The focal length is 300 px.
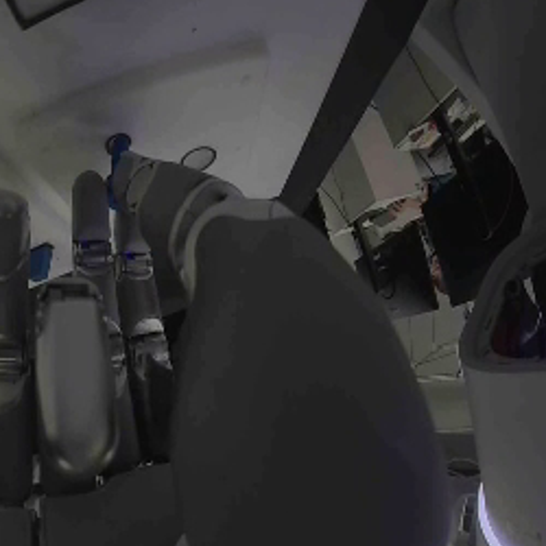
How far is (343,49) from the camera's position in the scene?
0.141 meters

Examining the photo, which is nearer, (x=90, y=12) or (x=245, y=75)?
(x=90, y=12)

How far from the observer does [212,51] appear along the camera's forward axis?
0.105 m

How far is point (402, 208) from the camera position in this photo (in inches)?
66.54

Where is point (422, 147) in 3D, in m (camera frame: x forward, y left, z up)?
(1.105, -0.615, 0.393)

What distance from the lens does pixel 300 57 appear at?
0.133 m

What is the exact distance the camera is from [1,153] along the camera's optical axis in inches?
3.33

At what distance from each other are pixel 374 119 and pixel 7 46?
1.729 m

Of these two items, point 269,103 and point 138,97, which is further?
point 269,103

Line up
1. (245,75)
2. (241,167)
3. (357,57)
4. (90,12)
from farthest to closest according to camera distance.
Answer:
1. (241,167)
2. (357,57)
3. (245,75)
4. (90,12)

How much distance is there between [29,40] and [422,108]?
1.089 metres

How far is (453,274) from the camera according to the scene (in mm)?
1059

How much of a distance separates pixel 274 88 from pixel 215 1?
6.1cm

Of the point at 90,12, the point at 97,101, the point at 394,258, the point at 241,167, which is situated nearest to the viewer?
the point at 90,12

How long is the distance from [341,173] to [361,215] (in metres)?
0.191

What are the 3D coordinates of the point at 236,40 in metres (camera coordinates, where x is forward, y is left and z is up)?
(0.108, 0.011, 0.077)

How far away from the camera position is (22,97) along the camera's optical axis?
0.074 m

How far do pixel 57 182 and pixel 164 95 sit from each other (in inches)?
2.65

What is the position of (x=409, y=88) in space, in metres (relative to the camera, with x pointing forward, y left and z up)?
(0.919, -0.491, 0.494)

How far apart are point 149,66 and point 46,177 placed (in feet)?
0.227

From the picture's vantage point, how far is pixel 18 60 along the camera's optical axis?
63mm

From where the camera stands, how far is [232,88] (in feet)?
0.407

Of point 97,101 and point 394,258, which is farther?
point 394,258
